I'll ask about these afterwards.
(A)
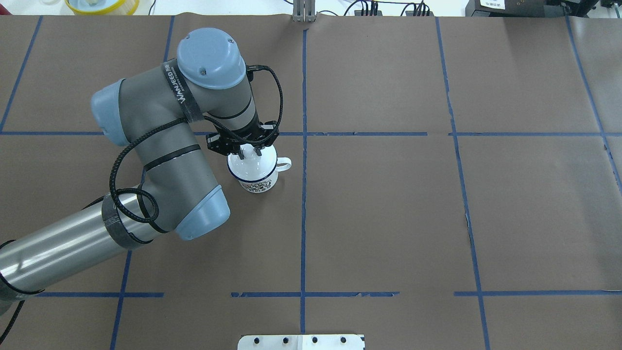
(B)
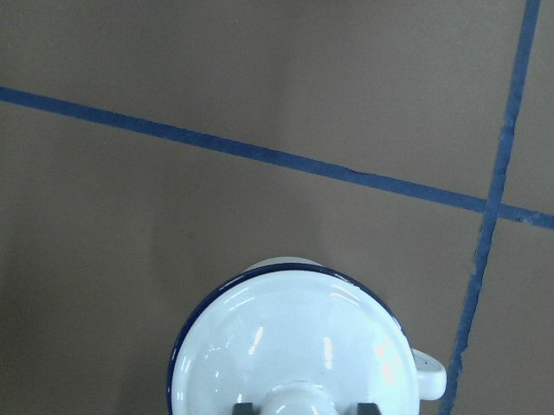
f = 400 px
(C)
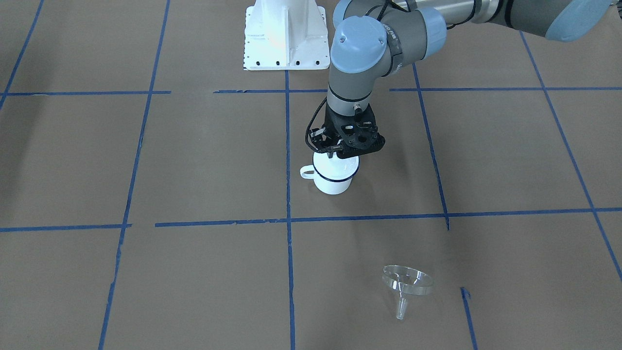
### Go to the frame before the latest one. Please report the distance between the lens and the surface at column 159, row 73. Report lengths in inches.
11.0 inches

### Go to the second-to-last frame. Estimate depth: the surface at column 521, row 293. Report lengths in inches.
10.9 inches

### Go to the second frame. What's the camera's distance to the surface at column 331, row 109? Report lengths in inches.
11.0 inches

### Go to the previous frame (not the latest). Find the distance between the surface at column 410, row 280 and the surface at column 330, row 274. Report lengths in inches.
5.0 inches

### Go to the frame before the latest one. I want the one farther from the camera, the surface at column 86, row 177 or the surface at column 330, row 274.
the surface at column 86, row 177

